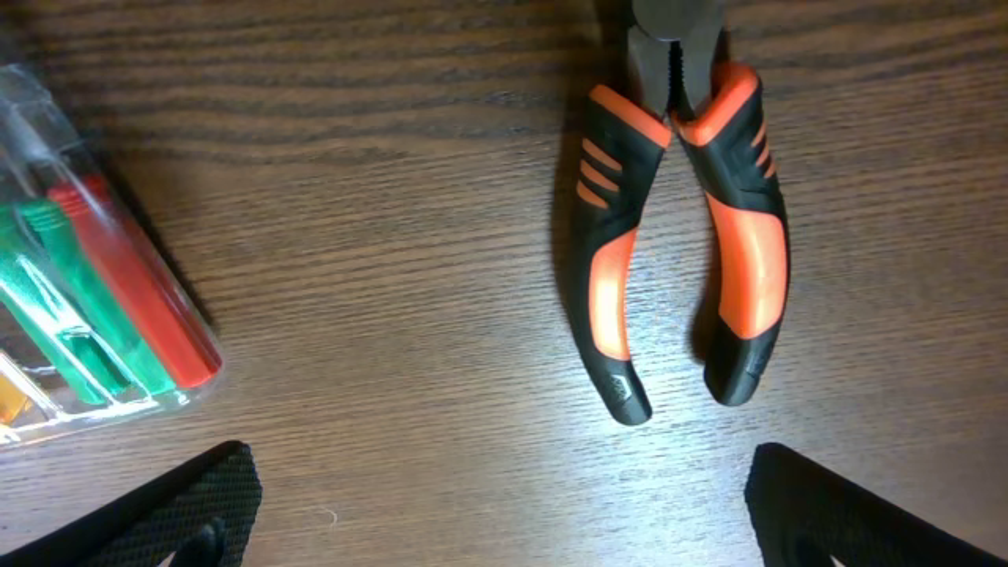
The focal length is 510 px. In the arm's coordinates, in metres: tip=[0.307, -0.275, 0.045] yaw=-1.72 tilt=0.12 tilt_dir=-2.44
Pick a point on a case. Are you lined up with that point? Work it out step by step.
Case: at (79, 300)
Where the gripper would land: (483, 314)
Offset right in the picture ≈ -0.094 m
Offset up in the picture ≈ 0.015 m
Picture right, in the arm's axes = (cos(yaw), sin(yaw)) = (cos(-1.72), sin(-1.72)) = (-0.149, -0.989)
Picture up, in the arm's axes = (-sin(yaw), cos(yaw)) = (0.989, -0.149)
Move = offset right × picture right + offset up × picture up = -0.094 × (-0.149, -0.989) + 0.015 × (0.989, -0.149) = (0.029, 0.091) m
New position = tip + move = (0.307, -0.275) + (0.029, 0.091) = (0.336, -0.184) m
Length of the move = √(0.029² + 0.091²) = 0.096 m
Lined up (within 0.02 m)? 0.096 ≥ 0.02, so no
